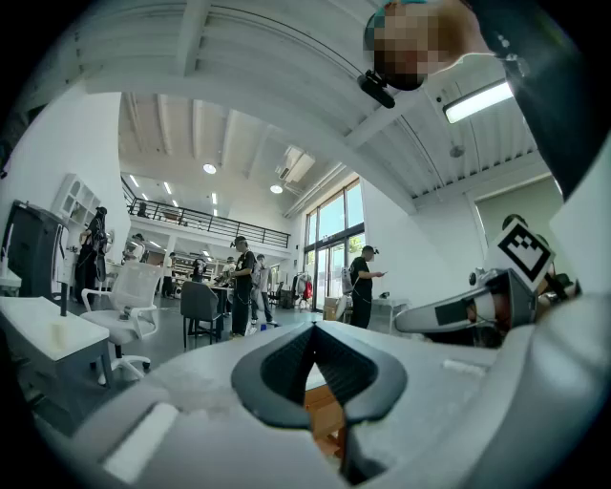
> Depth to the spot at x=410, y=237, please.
7.6ft.
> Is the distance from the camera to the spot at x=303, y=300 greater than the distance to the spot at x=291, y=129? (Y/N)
Y.
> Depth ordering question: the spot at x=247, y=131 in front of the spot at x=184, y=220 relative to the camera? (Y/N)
Y.
